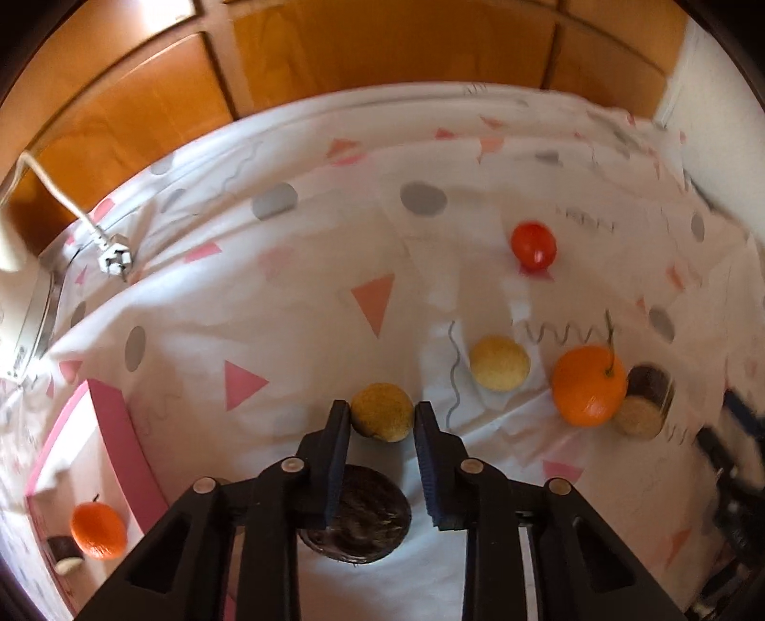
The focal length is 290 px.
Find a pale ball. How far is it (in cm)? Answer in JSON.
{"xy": [500, 362], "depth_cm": 12.1}
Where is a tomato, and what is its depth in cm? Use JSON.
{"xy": [533, 245], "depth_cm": 14.8}
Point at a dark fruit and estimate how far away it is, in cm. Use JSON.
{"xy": [368, 520], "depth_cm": 9.2}
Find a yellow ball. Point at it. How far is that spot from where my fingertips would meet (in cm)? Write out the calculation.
Where the fingertips would meet: pixel (379, 408), depth ~ 13.1 cm
Yellow ball: pixel (382, 413), depth ~ 11.3 cm
Ahead = object depth - fingertip depth = 11.3 - 13.1 = -1.8 cm
Right of the fingertips ~ 0.1 cm
Down from the fingertips ~ -0.3 cm
Distance = sqrt(ahead**2 + right**2 + down**2) = sqrt((-1.8)**2 + 0.1**2 + (-0.3)**2) = 1.8 cm
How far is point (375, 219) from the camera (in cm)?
17.4
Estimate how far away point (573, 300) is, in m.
0.152
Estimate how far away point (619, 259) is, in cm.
16.4
